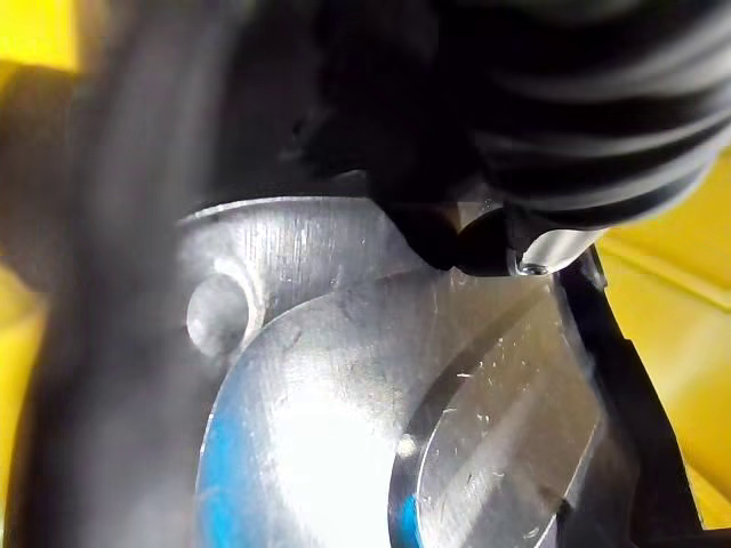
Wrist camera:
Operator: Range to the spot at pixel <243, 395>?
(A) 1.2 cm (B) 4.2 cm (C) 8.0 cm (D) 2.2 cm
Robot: (C)
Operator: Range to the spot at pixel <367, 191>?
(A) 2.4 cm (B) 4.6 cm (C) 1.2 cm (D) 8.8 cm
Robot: (D)
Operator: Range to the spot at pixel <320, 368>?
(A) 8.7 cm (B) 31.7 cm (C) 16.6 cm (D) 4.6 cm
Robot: (A)
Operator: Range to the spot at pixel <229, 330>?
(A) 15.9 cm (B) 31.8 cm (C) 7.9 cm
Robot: (C)
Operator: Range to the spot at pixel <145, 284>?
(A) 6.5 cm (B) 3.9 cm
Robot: (A)
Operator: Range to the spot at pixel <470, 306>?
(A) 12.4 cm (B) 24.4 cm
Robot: (A)
